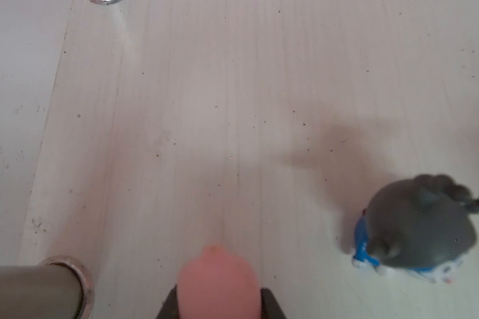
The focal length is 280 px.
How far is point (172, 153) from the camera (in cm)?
13.3
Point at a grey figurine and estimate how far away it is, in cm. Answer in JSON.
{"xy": [415, 232], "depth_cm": 8.2}
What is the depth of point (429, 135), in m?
0.13
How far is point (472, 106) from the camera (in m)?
0.14
